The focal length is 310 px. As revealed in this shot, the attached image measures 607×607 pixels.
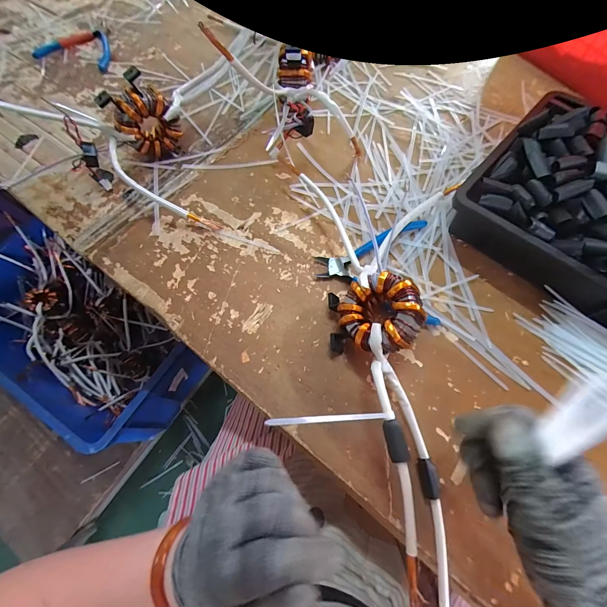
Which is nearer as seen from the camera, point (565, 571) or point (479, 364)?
point (565, 571)

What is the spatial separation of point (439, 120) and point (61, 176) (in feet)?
1.82

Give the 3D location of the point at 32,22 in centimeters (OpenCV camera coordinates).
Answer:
(-54.7, -56.7, 62.1)

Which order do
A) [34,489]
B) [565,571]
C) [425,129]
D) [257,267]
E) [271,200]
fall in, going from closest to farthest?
1. [565,571]
2. [257,267]
3. [271,200]
4. [425,129]
5. [34,489]

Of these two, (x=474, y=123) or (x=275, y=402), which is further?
(x=474, y=123)

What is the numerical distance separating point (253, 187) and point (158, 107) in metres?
0.15

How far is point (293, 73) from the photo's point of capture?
42.6 cm

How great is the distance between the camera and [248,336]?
0.34 metres

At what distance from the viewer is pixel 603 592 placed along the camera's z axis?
0.531ft

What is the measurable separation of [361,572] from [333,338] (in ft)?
0.90

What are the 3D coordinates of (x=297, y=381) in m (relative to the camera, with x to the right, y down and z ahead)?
(-0.006, 0.082, 0.321)

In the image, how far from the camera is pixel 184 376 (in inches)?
31.76

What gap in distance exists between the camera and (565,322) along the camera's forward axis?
0.33 m

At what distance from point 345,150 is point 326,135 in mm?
43

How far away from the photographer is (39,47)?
57.0 cm

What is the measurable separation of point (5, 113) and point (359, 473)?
0.73 m

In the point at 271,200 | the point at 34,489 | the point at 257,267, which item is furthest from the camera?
the point at 34,489

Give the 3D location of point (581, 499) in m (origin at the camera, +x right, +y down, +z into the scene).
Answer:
(0.159, 0.112, 0.176)

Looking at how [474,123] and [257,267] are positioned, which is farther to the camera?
[474,123]

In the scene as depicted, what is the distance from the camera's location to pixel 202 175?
43.7 cm

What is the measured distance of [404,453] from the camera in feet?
0.80

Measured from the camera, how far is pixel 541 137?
336 mm

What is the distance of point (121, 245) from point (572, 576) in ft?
1.61
